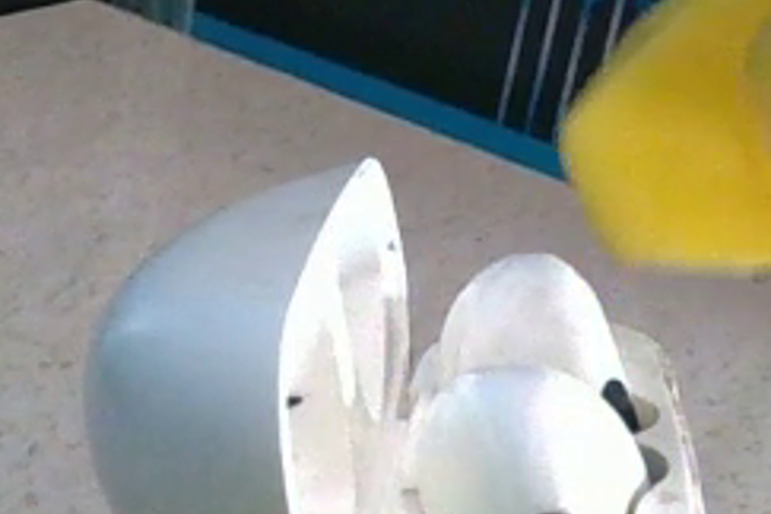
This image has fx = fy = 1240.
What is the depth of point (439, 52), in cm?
74.0
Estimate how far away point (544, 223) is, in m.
0.605
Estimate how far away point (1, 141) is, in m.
0.567
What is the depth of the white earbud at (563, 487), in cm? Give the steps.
Actual size ≈ 1.3 cm
Endpoints: (417, 487), (645, 487)
Size in the image = 645 - 417 = 228 px
Distance = focal length × actual size / size in the image = 1240 × 1.3 / 228 = 7.1 cm
